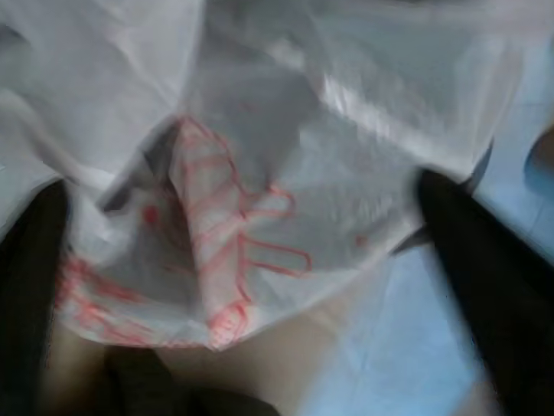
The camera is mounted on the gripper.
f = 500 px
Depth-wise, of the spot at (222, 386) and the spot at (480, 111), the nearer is the spot at (480, 111).
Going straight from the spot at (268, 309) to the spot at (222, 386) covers 528mm.
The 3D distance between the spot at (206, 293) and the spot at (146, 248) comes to 42mm.
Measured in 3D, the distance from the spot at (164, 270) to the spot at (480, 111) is 174mm.
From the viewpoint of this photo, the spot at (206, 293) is 258mm away.
